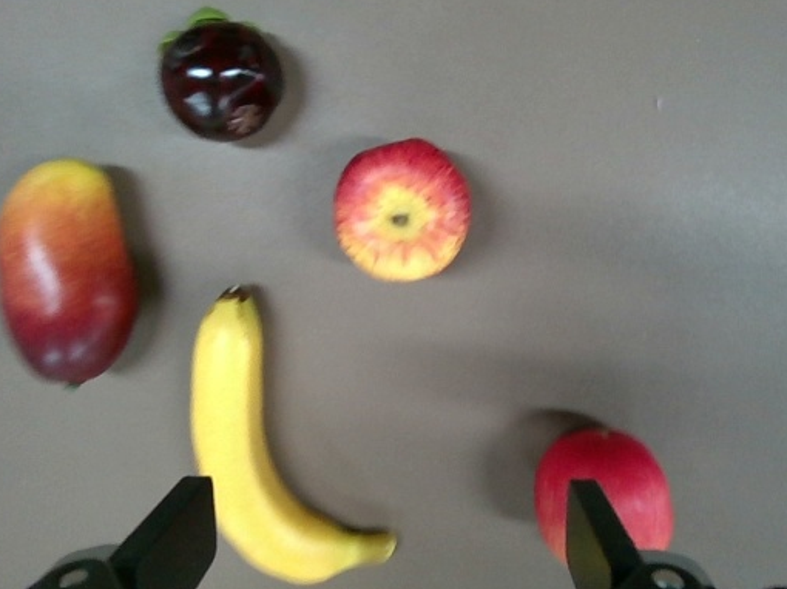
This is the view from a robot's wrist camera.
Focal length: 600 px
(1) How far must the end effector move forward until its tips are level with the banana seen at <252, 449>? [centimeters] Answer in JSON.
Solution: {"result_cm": 17.4}
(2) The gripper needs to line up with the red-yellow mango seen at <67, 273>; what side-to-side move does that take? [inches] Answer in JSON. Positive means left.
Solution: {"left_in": 6.8}
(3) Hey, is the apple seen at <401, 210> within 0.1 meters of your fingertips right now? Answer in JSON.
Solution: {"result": false}
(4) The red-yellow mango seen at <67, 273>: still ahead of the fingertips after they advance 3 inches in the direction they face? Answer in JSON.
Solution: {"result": true}
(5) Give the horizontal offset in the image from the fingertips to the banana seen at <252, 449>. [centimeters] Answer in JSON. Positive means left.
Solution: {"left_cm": 9.0}
